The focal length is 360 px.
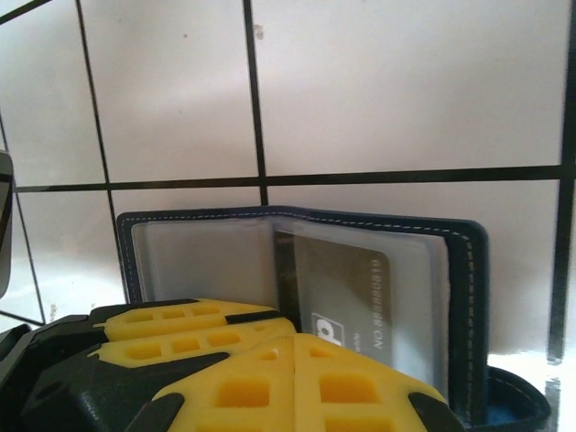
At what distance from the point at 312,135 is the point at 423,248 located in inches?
2.31

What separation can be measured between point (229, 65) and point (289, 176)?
5.1 centimetres

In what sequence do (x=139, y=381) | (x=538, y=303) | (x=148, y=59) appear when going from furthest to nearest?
(x=148, y=59)
(x=538, y=303)
(x=139, y=381)

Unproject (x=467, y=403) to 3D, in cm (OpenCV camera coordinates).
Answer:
(5.0, 5.3, 10.0)

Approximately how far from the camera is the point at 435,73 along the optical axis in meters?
0.110

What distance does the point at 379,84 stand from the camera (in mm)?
118

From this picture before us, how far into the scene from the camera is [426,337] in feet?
0.327

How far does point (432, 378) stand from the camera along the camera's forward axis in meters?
0.100

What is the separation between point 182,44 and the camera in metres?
0.153

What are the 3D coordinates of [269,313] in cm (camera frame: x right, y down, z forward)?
(-0.7, 3.6, 13.5)

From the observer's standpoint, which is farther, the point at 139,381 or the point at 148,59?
the point at 148,59

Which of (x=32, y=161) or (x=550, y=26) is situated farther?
(x=32, y=161)

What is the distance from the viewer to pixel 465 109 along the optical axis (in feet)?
0.354

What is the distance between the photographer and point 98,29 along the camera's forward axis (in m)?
0.176

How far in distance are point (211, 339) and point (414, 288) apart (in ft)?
0.208

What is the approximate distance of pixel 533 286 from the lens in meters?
0.108

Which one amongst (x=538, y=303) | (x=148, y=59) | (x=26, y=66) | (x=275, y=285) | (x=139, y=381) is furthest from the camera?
(x=26, y=66)

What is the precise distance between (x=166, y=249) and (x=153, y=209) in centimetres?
3.1

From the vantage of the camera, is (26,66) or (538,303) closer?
(538,303)

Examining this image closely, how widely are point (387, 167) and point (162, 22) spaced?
11.6cm

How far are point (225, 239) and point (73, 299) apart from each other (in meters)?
0.152

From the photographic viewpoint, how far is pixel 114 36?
17.1 centimetres

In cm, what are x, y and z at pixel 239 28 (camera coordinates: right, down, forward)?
(-1.9, -7.2, 13.9)
